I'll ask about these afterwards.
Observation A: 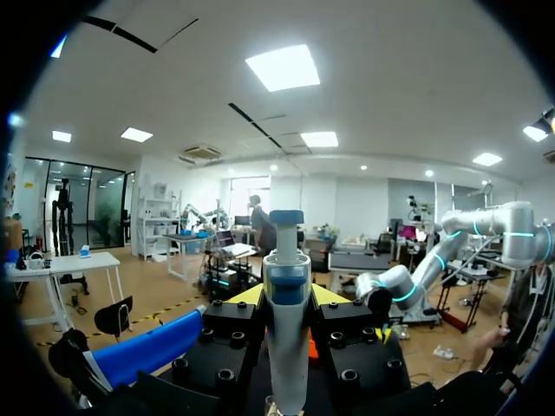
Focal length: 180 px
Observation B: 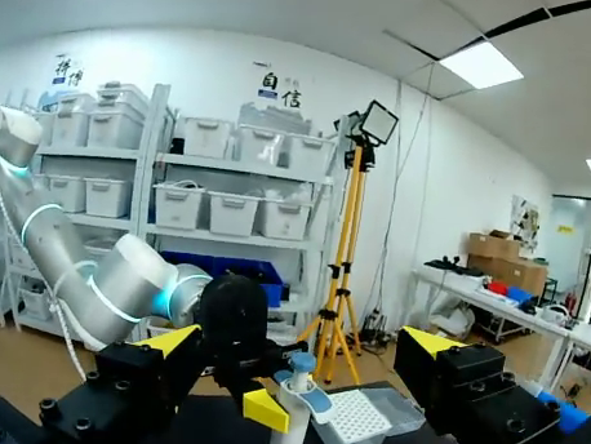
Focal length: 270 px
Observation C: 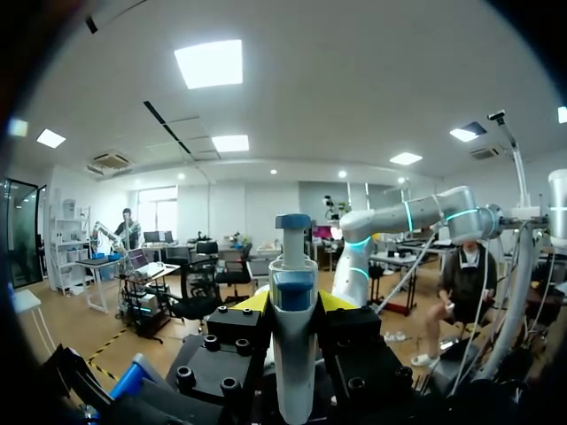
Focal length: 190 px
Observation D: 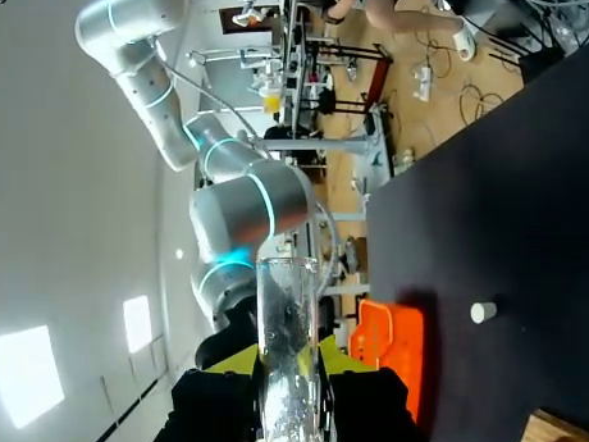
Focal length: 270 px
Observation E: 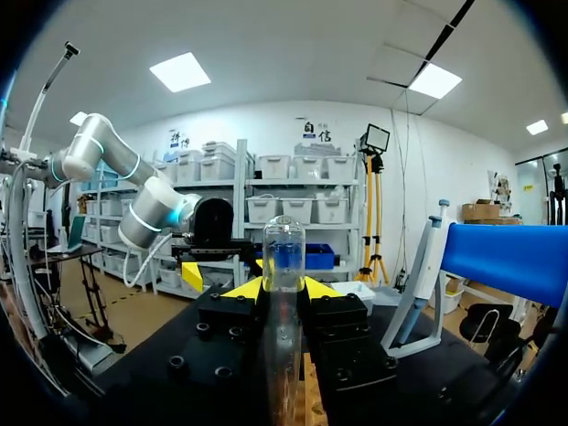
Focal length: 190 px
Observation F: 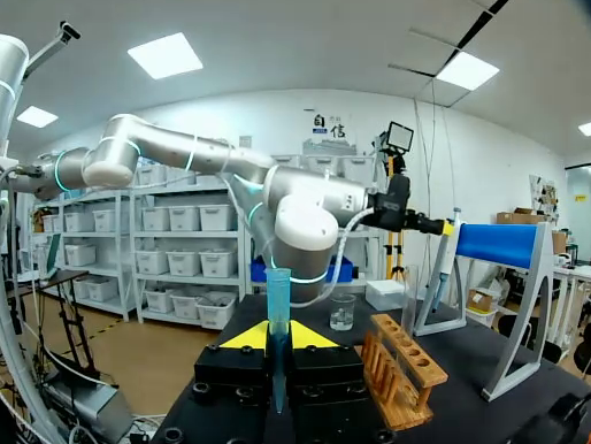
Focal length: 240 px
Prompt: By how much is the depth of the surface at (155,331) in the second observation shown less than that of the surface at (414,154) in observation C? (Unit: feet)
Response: 6 feet

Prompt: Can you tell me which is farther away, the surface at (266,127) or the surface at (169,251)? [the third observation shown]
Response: the surface at (169,251)

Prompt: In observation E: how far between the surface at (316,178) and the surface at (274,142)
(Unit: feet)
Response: 3 feet

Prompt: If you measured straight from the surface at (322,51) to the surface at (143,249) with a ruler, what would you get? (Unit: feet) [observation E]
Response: 7 feet

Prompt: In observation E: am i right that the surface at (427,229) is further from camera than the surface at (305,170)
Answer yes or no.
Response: no

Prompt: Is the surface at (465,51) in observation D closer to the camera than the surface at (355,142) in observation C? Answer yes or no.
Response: yes

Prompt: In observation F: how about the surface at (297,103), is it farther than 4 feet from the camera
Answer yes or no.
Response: yes

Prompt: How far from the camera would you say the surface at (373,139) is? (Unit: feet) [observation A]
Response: 9 feet

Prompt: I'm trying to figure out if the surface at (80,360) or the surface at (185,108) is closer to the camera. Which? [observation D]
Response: the surface at (80,360)

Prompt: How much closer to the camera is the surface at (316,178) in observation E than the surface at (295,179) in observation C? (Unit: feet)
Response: 12 feet

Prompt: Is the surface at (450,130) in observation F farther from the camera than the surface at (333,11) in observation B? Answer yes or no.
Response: yes

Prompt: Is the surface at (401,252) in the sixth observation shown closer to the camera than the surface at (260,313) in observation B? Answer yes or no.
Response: no

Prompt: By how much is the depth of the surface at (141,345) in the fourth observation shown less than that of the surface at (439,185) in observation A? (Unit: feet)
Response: 5 feet

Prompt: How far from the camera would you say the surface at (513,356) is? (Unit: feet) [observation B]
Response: 6 feet

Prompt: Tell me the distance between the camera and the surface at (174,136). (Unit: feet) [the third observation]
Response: 7 feet

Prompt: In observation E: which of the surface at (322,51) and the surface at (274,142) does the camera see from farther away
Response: the surface at (274,142)

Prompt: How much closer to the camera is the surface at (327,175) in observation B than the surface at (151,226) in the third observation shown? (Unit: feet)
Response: 9 feet

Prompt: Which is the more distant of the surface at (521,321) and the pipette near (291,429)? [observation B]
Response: the surface at (521,321)

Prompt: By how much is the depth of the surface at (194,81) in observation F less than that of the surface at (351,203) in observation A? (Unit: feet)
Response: 9 feet

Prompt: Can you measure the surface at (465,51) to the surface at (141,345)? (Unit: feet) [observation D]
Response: 13 feet

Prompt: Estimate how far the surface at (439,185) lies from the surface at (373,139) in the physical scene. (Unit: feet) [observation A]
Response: 11 feet

